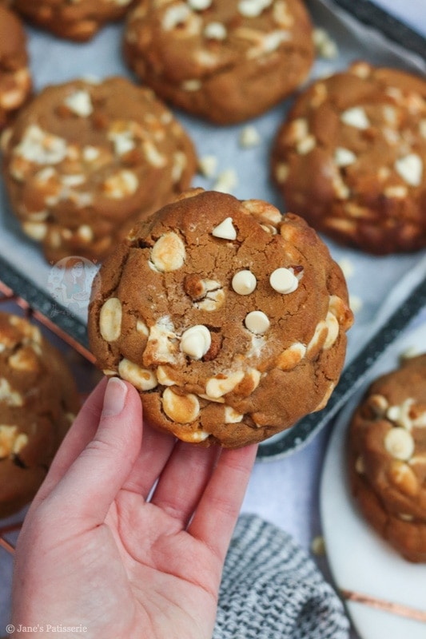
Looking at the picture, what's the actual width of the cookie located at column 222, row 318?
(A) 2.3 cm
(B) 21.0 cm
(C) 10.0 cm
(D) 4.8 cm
(C)
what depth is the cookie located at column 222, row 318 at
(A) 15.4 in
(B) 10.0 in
(A)
